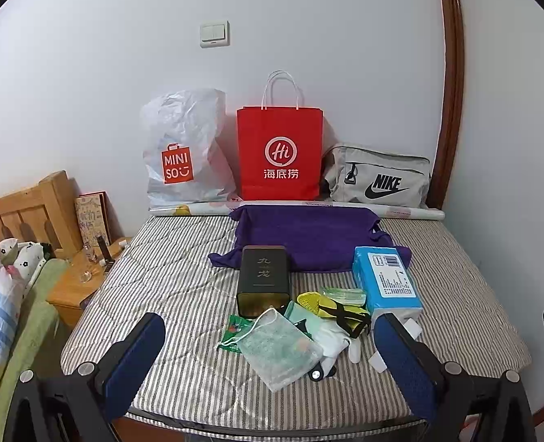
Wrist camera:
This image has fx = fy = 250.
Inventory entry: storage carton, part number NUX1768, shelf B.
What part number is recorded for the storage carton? NUX1768
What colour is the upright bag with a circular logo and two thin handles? Red
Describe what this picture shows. Several bags, boxes and small soft items are laid out on a striped surface against a pale wall, with dark gripper parts at the lower edges.
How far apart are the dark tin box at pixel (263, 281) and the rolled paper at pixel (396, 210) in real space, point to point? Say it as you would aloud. fifty centimetres
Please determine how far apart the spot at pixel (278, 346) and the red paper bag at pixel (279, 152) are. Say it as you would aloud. fifty-one centimetres
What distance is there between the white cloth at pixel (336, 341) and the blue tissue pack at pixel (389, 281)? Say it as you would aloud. fourteen centimetres
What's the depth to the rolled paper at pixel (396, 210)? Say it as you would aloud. sixty-seven centimetres
